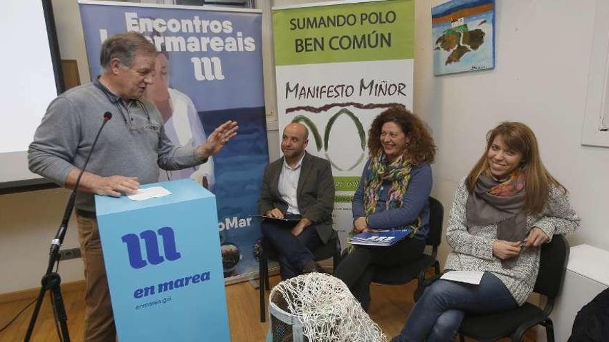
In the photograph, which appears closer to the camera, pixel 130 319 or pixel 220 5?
pixel 130 319

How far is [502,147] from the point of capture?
1572mm

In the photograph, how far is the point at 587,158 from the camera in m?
1.59

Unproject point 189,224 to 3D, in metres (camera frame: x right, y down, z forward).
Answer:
(-0.36, 0.17, 1.12)

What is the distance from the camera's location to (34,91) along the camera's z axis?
2.12 meters

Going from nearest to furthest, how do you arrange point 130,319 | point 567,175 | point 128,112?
point 130,319 → point 128,112 → point 567,175

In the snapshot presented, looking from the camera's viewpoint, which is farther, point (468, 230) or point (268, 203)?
point (268, 203)

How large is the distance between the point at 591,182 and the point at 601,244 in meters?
0.28

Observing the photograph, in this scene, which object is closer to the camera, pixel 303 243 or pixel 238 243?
pixel 303 243

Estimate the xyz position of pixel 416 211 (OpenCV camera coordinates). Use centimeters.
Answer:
(61, 22, 191)

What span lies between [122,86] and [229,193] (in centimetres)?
131

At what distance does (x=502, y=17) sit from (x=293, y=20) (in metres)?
1.29

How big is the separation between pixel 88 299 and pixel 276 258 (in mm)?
1078

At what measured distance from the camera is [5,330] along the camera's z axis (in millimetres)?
2207

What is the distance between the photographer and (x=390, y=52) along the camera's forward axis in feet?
7.97

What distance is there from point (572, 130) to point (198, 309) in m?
1.80

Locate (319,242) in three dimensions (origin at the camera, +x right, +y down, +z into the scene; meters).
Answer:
(0.10, 0.46, 2.26)

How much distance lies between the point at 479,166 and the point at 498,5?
99cm

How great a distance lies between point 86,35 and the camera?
210 centimetres

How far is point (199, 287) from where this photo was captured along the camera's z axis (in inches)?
46.1

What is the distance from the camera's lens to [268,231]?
88.9 inches

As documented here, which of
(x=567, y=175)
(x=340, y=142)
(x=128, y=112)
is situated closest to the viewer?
(x=128, y=112)

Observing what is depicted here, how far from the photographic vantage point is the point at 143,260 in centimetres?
107
